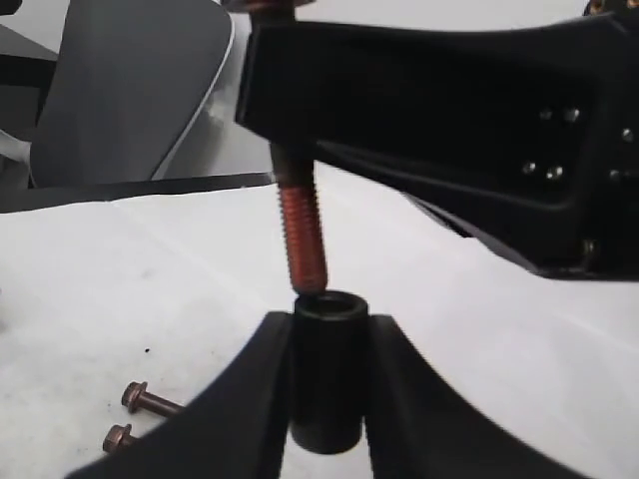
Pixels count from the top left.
From where the picture was taken, the copper bolt at 302,235 is about 11 cm away.
The photo places the upright black sleeve at 326,369 at a depth of 11 cm.
The point at 498,37 lies at a distance from the copper bolt at 302,235 of about 6 cm.
In the real scene, the point at 478,38 and the point at 596,412 are separated by 48 cm, point to point.
